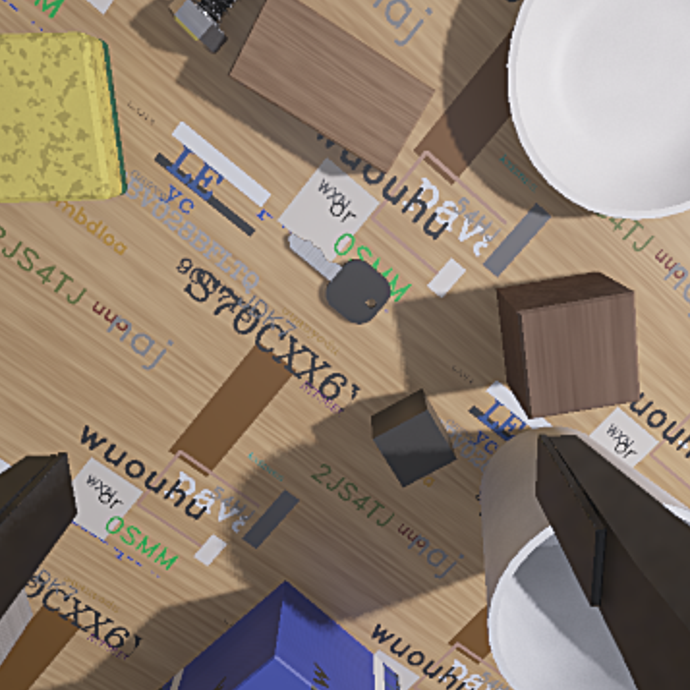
Operator: Figure out whether the bowl at pixel x=654, y=60 lies left or right of the hand.
Robot: Right.
Operator: left/right + up/down from the gripper's centerline to the cup at pixel x=547, y=598
[cm]
Robot: Right by 9 centimetres and down by 13 centimetres.
Operator: Going 6.9 centimetres along the direction the fingers point: short of the cup at pixel x=547, y=598 still? True or false?
Robot: True.
Operator: From the wrist camera view, is the block at pixel x=569, y=345 on the gripper's left side? True or false?
Robot: False.
Operator: Depth to the key at pixel x=346, y=283, please. [cm]
Robot: 30 centimetres.
